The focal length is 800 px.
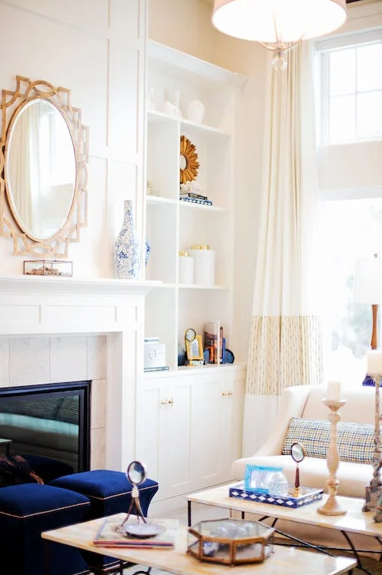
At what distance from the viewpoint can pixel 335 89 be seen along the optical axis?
5.60 metres

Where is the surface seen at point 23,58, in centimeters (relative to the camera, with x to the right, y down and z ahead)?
(-84, -115, 404)

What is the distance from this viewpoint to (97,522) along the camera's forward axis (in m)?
3.17

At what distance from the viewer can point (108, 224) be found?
4504 mm

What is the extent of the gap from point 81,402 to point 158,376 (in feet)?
2.14

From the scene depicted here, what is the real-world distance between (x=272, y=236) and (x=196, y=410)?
131 centimetres

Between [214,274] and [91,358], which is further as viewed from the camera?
[214,274]

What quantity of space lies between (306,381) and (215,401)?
0.63 metres

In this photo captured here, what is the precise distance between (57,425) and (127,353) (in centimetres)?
57

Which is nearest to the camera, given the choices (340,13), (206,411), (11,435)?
(340,13)

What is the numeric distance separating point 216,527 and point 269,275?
9.67 ft

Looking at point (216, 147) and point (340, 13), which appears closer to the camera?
point (340, 13)

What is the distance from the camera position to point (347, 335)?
18.2 feet

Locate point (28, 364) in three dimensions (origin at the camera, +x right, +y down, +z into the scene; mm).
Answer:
(-831, 391, 4094)

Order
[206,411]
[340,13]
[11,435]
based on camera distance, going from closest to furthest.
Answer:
1. [340,13]
2. [11,435]
3. [206,411]

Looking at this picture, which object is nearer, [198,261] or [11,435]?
[11,435]

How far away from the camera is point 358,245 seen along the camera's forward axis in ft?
18.0

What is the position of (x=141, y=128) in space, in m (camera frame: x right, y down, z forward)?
(-0.29, -0.94, 4.74)

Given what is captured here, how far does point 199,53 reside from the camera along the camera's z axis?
5.92 m

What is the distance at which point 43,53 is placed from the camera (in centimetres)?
415

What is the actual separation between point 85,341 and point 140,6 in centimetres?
200

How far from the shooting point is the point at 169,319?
5332mm

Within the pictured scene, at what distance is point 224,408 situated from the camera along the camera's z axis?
5535 mm
